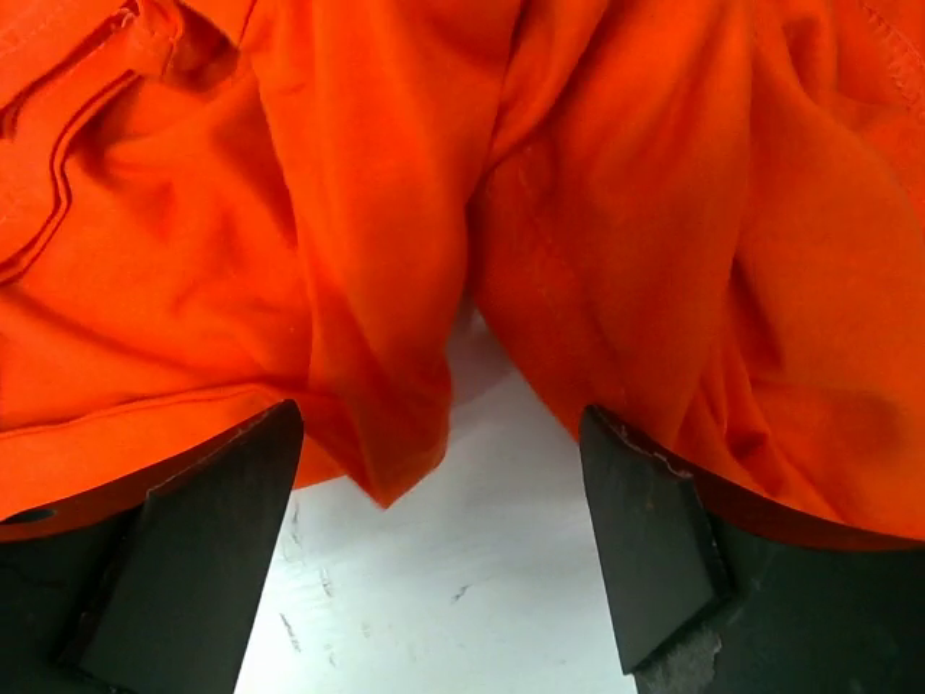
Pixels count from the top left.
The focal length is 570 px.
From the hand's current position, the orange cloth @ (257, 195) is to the left.
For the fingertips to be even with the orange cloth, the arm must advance 5.5 centimetres.
